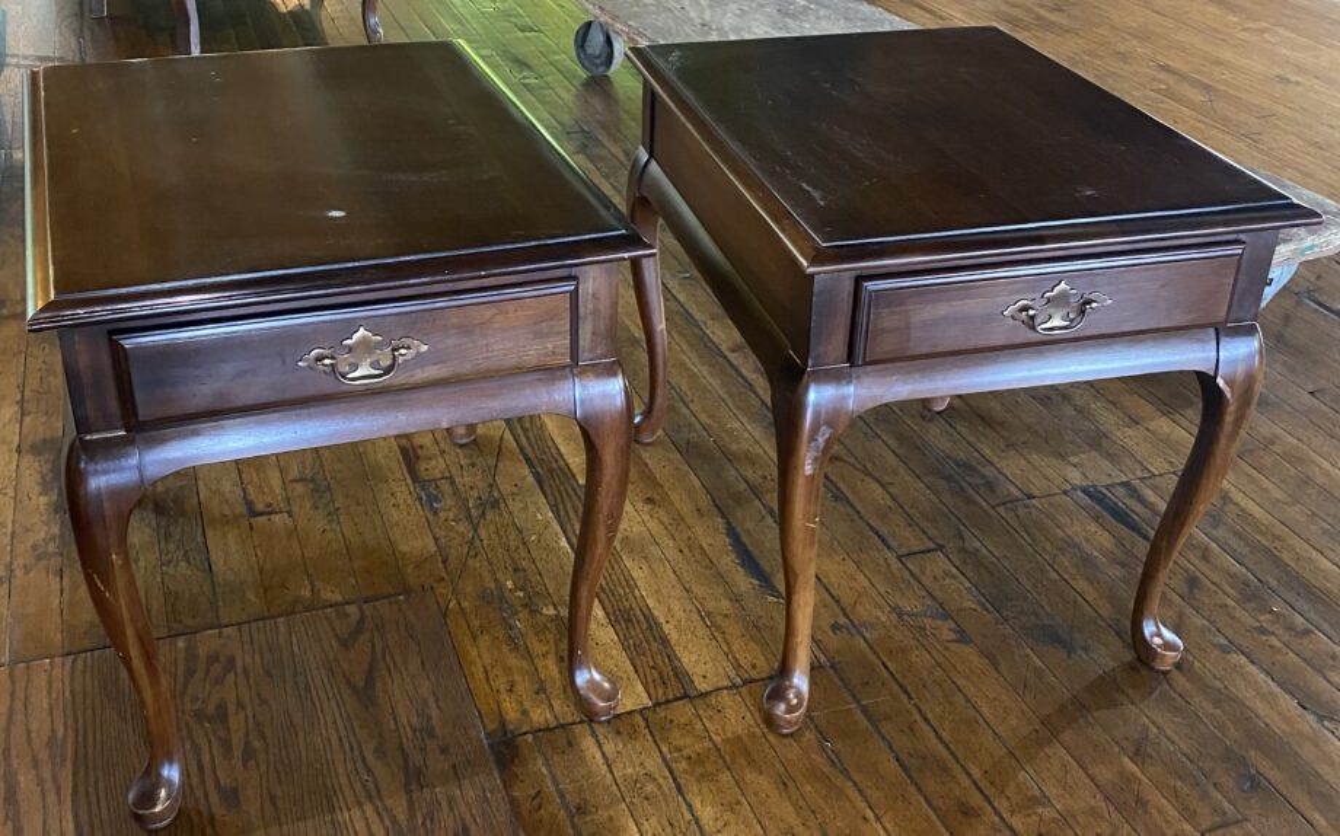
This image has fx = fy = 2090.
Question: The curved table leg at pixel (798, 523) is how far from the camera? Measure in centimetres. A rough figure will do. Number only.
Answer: 204

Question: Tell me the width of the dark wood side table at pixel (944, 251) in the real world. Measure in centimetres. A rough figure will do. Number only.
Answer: 63

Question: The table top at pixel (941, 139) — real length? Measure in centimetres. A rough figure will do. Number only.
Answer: 69

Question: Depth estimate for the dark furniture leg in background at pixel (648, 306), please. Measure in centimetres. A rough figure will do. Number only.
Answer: 245

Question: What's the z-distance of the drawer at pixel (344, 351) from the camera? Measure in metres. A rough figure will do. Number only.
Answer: 1.84

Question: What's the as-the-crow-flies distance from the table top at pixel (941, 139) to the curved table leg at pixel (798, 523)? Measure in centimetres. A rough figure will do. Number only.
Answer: 42

